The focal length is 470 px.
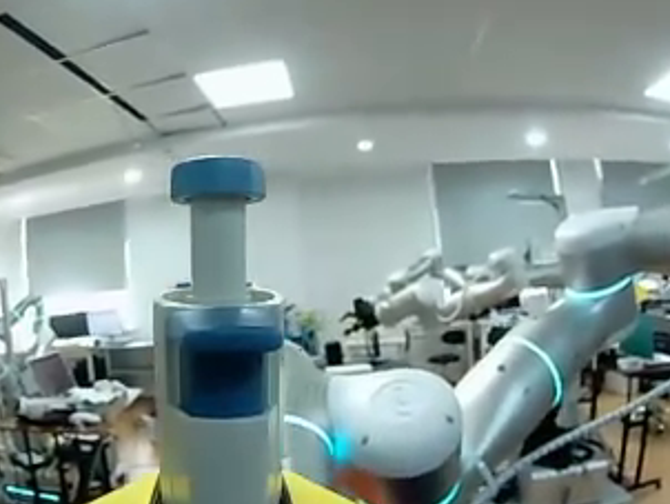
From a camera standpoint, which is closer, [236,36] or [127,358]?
[236,36]

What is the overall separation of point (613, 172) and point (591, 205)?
59.7cm

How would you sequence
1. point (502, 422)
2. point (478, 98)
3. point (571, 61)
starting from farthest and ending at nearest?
point (478, 98) → point (571, 61) → point (502, 422)

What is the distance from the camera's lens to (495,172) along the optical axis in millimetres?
5390

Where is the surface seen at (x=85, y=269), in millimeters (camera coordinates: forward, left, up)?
(5340, 3117, -186)

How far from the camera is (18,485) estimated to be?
2023 millimetres

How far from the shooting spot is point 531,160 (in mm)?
5401

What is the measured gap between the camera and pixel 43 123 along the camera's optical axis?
2.91m

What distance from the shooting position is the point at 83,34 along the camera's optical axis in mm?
1998

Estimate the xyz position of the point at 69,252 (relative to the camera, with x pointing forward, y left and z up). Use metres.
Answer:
(5.367, 3.368, 0.052)

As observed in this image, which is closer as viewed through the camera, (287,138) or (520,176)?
(287,138)

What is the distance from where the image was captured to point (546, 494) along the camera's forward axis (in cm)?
181.1

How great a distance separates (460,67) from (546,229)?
2931mm

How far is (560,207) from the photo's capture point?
2.24m

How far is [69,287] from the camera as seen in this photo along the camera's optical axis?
5320 millimetres

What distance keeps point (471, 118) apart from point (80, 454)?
3.87m

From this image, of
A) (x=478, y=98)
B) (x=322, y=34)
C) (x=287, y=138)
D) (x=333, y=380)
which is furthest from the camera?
(x=287, y=138)

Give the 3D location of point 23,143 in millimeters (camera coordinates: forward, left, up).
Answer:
(3155, 2459, 968)

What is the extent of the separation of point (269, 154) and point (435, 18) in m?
2.45

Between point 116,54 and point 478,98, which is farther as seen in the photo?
point 478,98

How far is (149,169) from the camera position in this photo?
4.30 meters

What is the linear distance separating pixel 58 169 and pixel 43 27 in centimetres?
220.7

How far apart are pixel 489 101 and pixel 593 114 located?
3.527ft
